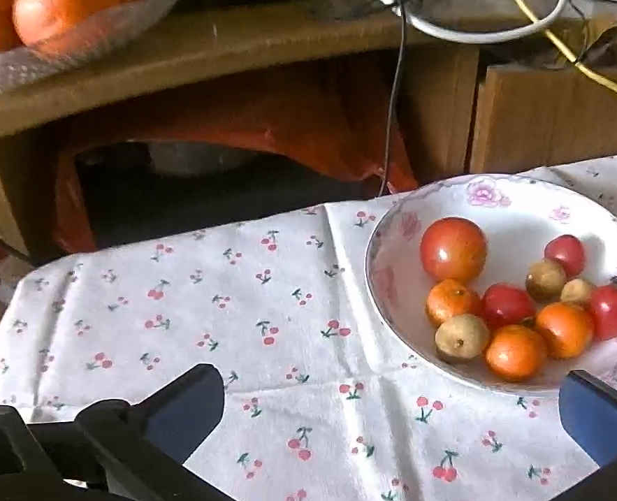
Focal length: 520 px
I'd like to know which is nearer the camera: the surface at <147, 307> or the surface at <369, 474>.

Of the surface at <147, 307> and the surface at <369, 474>, nearest the camera position is the surface at <369, 474>.

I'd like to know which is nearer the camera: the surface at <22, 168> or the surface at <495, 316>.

Of the surface at <22, 168> and the surface at <495, 316>, nearest the camera position is the surface at <495, 316>.

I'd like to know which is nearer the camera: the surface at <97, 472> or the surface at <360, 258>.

Of the surface at <97, 472> and the surface at <360, 258>, nearest the camera position is the surface at <97, 472>.

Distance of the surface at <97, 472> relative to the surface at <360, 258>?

The segment joining the surface at <360, 258> and the surface at <97, 472> has a length of 29.4 cm.

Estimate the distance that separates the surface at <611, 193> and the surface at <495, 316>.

The 3D distance between the surface at <611, 193> and the surface at <495, 316> comes to 20.1 cm.

